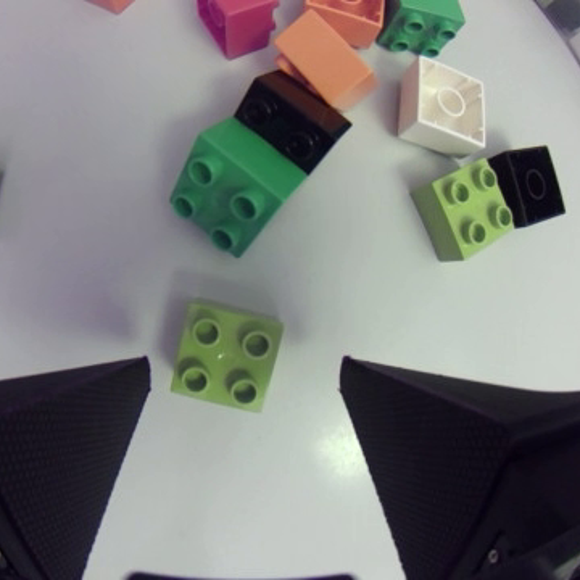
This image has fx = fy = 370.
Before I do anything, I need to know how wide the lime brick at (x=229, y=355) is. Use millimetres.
Approximately 31 millimetres
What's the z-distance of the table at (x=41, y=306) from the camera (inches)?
Approximately 5.2 inches
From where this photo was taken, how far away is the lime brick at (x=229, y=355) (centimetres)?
Approximately 11.6 centimetres
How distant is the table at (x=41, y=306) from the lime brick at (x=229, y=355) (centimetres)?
Approximately 8.1 centimetres
